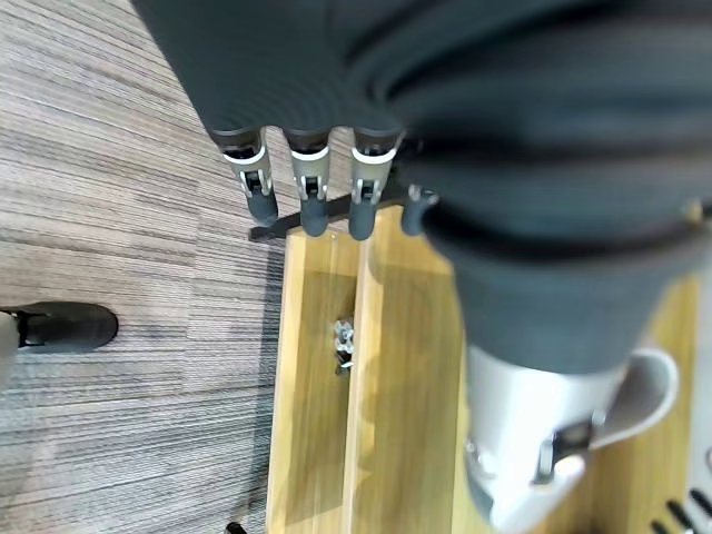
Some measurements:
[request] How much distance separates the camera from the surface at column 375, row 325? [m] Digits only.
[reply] 0.393
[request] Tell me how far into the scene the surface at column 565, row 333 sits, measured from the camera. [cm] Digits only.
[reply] 6.5
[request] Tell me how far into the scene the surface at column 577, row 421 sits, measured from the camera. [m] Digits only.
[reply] 0.103
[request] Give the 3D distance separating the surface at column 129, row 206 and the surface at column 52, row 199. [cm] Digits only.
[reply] 8.4
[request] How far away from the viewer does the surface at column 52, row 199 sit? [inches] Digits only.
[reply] 17.5
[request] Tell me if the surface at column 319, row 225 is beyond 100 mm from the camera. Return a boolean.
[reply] True
